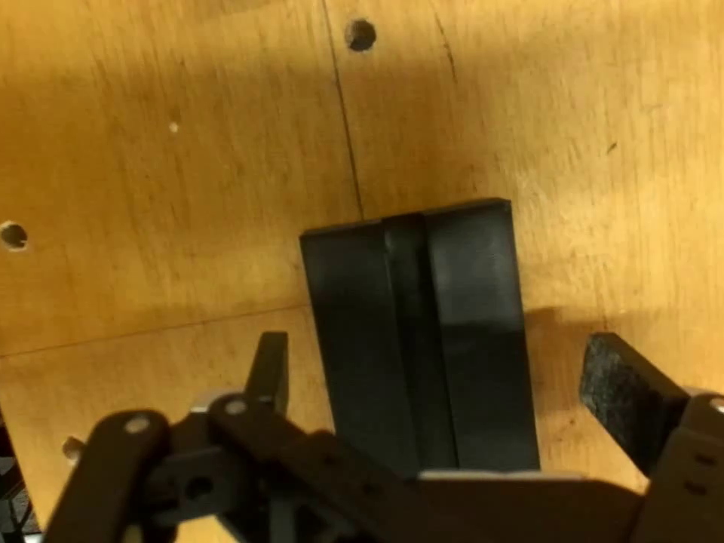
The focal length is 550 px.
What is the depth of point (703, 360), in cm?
18.2
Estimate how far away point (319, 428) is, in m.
0.097
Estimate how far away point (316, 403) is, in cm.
19.5
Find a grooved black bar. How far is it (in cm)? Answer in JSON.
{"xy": [470, 228], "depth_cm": 15.8}
